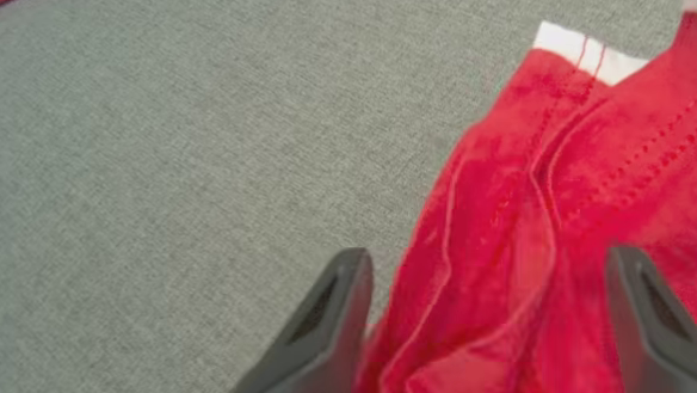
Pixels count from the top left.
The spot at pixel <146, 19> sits 30.1 centimetres from the camera.
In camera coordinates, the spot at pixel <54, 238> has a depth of 24.5 centimetres.
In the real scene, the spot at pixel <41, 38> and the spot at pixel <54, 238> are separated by 12.9 centimetres, point to point.
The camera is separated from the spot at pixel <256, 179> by 22.3 centimetres.
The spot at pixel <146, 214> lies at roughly 23.3 centimetres from the camera.
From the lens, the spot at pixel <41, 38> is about 32.3 centimetres away.
